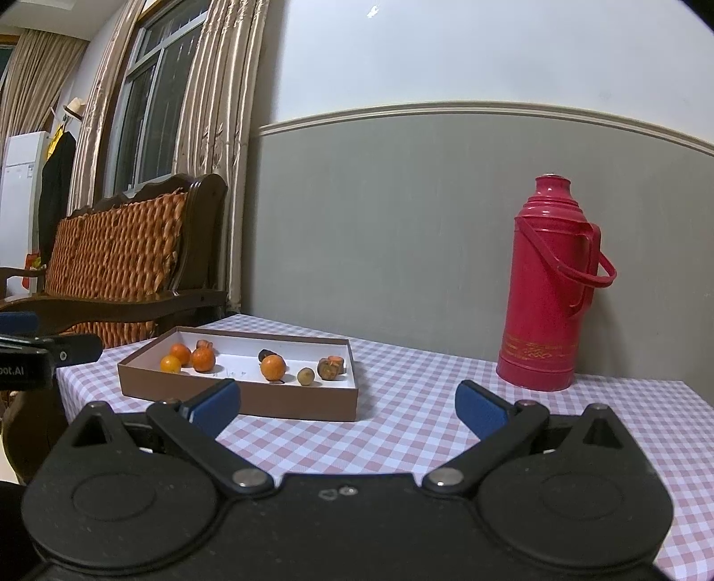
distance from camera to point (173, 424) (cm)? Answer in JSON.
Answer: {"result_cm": 7}
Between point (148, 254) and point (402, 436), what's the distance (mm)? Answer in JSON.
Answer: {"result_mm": 839}
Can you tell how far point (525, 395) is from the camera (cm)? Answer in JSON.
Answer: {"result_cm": 46}
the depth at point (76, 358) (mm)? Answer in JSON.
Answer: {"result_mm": 149}
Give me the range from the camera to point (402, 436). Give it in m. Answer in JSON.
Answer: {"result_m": 0.36}
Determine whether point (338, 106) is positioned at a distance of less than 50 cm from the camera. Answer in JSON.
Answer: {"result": false}
